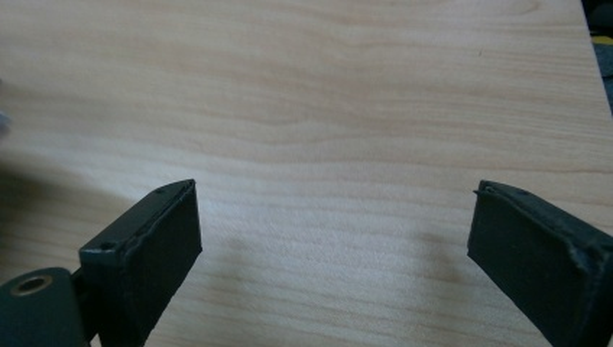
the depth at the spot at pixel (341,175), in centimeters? About 12.3 cm.
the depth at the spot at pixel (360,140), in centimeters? About 12.9 cm.
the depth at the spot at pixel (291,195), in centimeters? About 12.0 cm.
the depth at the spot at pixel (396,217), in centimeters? About 11.5 cm.
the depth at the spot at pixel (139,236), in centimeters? About 6.4 cm.
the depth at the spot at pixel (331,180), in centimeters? About 12.2 cm.
